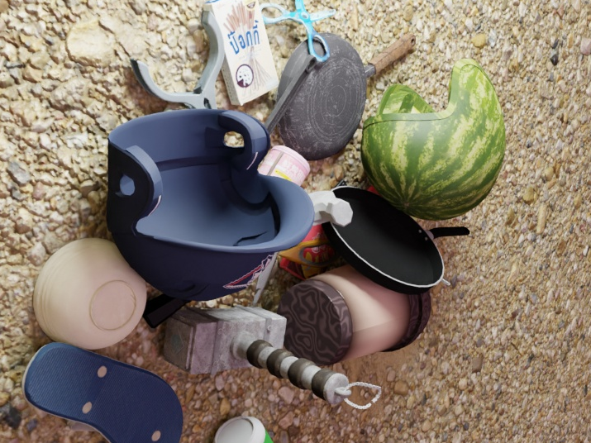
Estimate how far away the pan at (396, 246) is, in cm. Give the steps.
Opposite edges: (322, 225), (444, 271)
Real span parallel to the image plane ≈ 21.7 cm
Span in pixels = √((444 - 322)² + (271 - 225)²) = 130 px
Focal length ≈ 760 px
Distance from the camera = focal length × real span / span in pixels = 760 × 21.7 / 130 = 126.9 cm
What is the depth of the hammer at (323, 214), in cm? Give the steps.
Opposite edges: (151, 327), (342, 200)
Real span parallel to the image plane ≈ 33.1 cm
Span in pixels = √((342 - 151)² + (327 - 200)²) = 229 px
Distance from the camera = focal length × real span / span in pixels = 760 × 33.1 / 229 = 109.9 cm
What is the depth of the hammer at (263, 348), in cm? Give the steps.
Opposite edges: (163, 341), (380, 388)
Real span parallel to the image plane ≈ 30.4 cm
Span in pixels = √((380 - 163)² + (388 - 341)²) = 222 px
Distance from the camera = focal length × real span / span in pixels = 760 × 30.4 / 222 = 104.1 cm
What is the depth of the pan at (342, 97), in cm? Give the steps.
Opposite edges: (404, 35), (320, 160)
Real span parallel to the image plane ≈ 24.5 cm
Span in pixels = √((404 - 320)² + (160 - 35)²) = 151 px
Distance from the camera = focal length × real span / span in pixels = 760 × 24.5 / 151 = 123.3 cm
